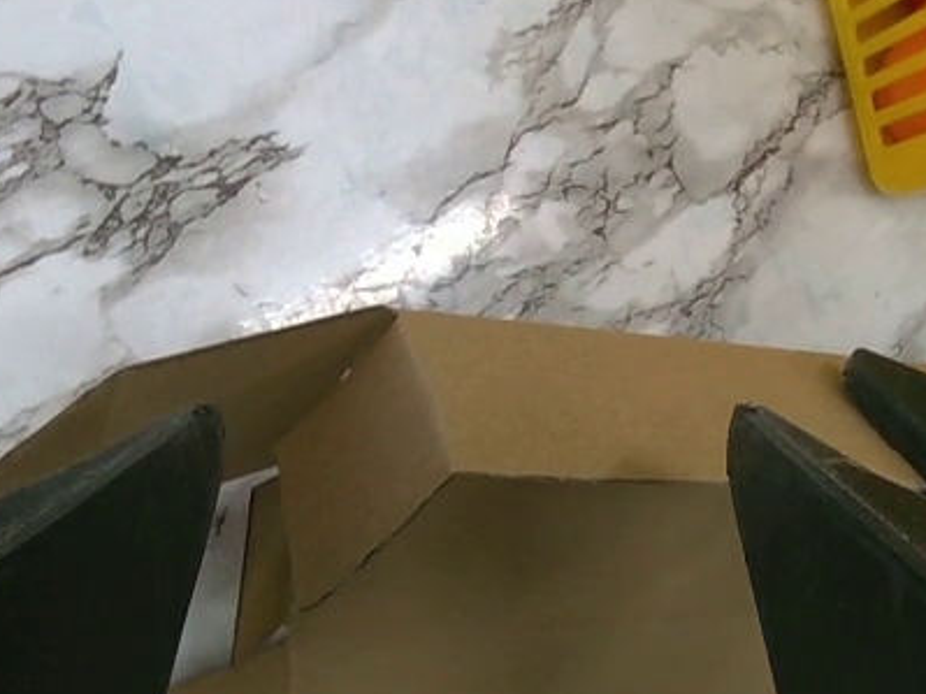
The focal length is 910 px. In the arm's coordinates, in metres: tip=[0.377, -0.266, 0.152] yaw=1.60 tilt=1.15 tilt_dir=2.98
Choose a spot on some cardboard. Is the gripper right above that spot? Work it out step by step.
Cardboard: at (516, 671)
Spot straight below the gripper: (313, 470)
Error right in the image ≈ 0.063 m
Error up in the image ≈ -0.059 m
Image right, in the arm's axes = (cos(yaw), sin(yaw)) = (cos(1.60), sin(1.60)) = (-0.029, 1.000)
Image up, in the arm's axes = (-sin(yaw), cos(yaw)) = (-1.000, -0.029)
Move = error right × image right + error up × image up = 0.063 × (-0.029, 1.000) + (-0.059) × (-1.000, -0.029) = (0.057, 0.065) m
Goal = tip + move = (0.377, -0.266) + (0.057, 0.065) = (0.434, -0.201) m
Distance to move = √(0.057² + 0.065²) = 0.086 m
Lined up (within 0.02 m)? 0.086 ≥ 0.02, so no
